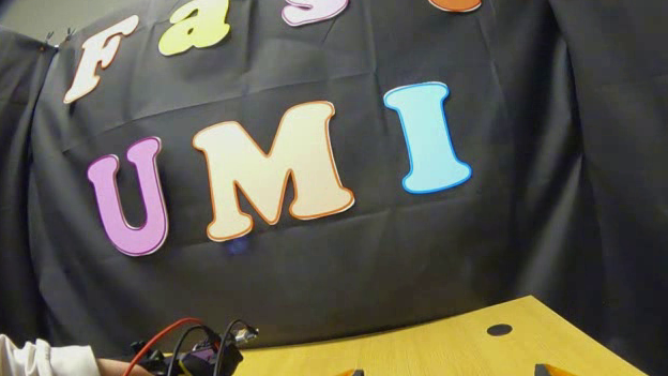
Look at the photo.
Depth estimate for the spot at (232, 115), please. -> 86.8 cm
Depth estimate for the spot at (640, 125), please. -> 60.6 cm
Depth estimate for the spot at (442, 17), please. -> 89.8 cm
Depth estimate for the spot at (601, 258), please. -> 76.7 cm
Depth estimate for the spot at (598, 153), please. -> 77.2 cm
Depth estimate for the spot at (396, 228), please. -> 78.5 cm
